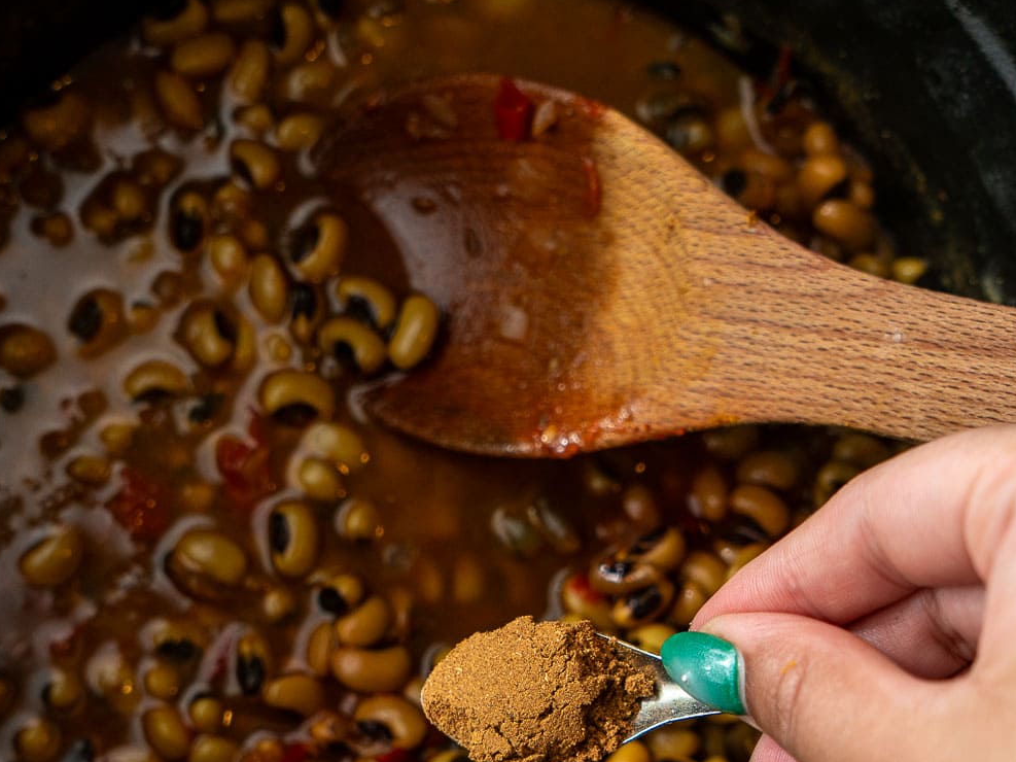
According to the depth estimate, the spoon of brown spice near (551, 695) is thirteen inches from the camera.
